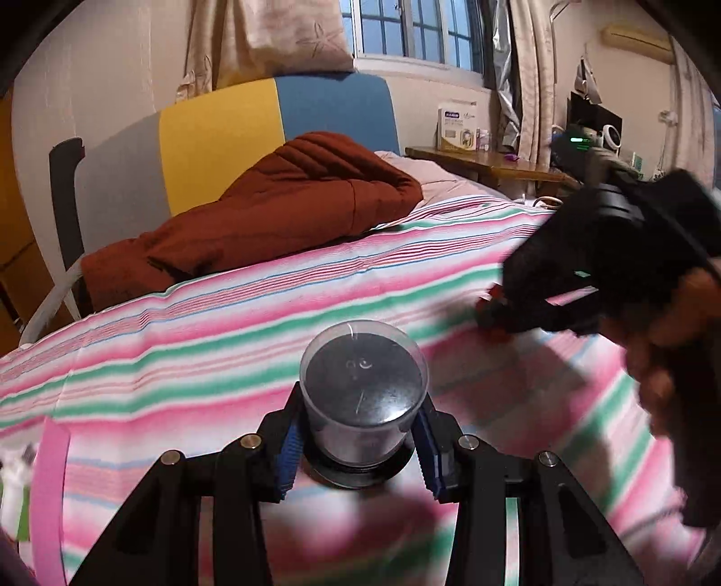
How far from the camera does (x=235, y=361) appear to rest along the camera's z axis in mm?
189

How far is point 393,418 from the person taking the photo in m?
0.08

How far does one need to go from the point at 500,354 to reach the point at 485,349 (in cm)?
1.3

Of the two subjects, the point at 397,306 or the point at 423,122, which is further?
the point at 423,122

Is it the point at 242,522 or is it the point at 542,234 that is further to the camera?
the point at 542,234

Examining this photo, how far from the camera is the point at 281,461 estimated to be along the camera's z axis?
7.1 centimetres

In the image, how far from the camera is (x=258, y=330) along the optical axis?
0.707 feet

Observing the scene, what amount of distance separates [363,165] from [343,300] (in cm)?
23.5

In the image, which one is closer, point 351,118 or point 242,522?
point 242,522

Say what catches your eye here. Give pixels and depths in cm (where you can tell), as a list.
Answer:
- striped bedspread (224, 342): 20.4 cm
- clear plastic disc case (362, 392)
- wooden bedside table (486, 164): 75.4 cm
- rust-brown jacket (278, 212): 29.2 cm
- box (456, 130): 87.4 cm

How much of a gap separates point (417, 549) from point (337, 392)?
0.09m

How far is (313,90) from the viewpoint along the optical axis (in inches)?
25.25

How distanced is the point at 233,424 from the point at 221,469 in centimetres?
10.0

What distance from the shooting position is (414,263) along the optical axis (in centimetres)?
28.7

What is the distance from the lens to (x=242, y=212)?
0.30m

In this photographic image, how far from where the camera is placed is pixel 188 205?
65.6cm

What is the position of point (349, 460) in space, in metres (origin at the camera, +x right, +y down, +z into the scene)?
(-0.004, 0.060, 0.103)

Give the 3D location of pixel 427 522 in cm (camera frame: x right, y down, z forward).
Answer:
(3.3, 9.9, 10.2)
